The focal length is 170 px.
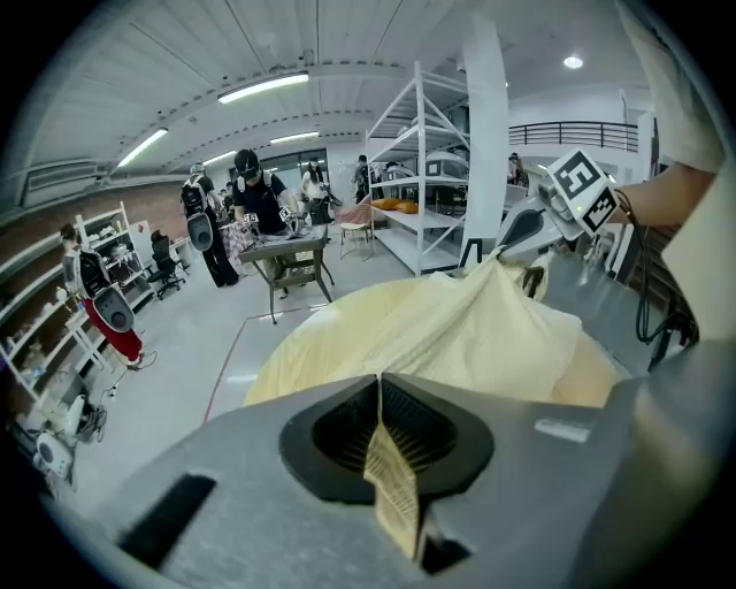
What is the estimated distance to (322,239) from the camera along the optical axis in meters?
1.152

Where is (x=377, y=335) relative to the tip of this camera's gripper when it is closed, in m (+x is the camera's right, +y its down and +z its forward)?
(-0.003, 0.020, 0.157)

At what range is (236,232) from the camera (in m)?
2.039

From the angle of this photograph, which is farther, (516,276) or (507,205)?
(507,205)

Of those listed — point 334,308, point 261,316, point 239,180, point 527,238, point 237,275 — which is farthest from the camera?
point 237,275

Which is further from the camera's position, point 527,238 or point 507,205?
point 507,205

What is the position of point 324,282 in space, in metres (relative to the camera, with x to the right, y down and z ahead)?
(-0.591, -0.078, 2.016)

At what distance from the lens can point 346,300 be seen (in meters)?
0.372

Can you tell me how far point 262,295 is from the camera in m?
1.826

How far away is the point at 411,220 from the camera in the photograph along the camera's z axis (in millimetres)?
1749

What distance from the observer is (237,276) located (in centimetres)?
217.5

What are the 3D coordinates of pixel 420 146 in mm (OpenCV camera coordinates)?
(359, -1117, 1109)

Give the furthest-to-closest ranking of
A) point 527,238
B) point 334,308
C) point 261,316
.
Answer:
point 261,316 → point 334,308 → point 527,238

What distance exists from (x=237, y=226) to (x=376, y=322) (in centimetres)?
282.4

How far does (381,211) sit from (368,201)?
67.7cm

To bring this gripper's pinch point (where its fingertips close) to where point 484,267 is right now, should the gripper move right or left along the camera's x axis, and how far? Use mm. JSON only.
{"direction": "right", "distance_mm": 164}

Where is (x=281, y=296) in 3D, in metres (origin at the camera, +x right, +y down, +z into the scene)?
(-1.029, 0.081, 1.773)

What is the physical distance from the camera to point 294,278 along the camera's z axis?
1.363m

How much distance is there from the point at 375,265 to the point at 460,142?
68.05 inches

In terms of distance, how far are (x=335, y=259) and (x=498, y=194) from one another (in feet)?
7.258

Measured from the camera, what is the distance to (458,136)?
108.3 cm

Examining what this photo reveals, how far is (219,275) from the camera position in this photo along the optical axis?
2005 mm

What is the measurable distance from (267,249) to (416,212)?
5.800 ft

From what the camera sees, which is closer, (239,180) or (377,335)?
(377,335)

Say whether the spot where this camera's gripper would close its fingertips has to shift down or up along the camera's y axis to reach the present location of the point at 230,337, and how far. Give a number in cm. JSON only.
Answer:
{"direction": "down", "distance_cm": 38.5}

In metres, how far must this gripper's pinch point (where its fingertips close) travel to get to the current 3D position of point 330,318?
0.233

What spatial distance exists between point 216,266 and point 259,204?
1.538 m
